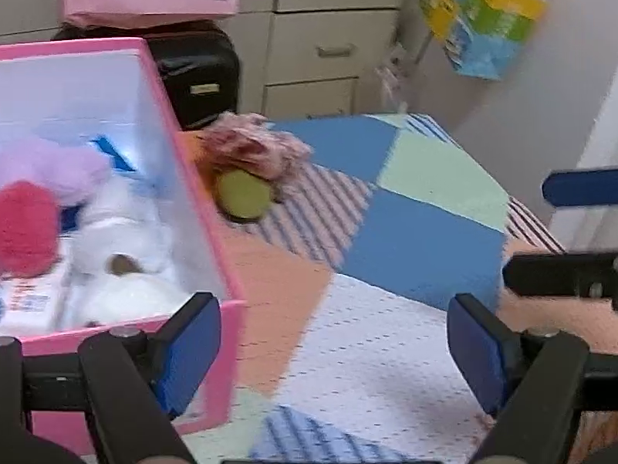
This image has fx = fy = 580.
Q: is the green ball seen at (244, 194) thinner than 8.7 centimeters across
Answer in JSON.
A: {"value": true}
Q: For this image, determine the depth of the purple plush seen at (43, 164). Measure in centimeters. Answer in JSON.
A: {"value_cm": 35.8}
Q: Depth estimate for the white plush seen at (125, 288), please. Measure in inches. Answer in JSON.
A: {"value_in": 10.1}
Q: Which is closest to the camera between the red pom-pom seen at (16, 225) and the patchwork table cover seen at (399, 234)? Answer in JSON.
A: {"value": "red pom-pom"}
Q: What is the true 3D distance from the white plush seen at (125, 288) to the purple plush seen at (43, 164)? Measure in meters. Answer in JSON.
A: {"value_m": 0.153}
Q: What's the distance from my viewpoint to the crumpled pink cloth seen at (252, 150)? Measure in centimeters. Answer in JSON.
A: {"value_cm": 41.3}
